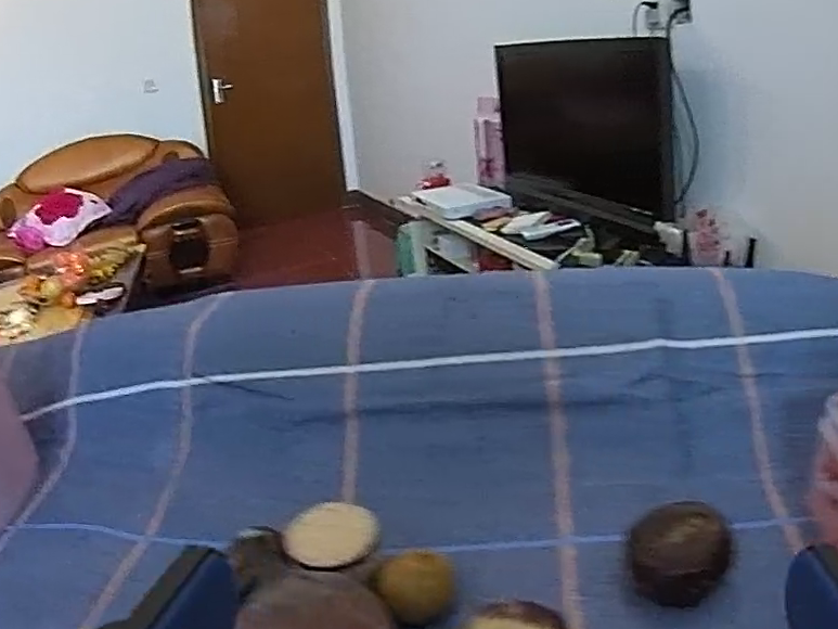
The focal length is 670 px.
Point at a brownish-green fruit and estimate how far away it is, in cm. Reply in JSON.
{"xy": [416, 580], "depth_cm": 20.7}
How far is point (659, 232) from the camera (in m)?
1.463
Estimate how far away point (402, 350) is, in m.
0.302
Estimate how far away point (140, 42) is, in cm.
325.3
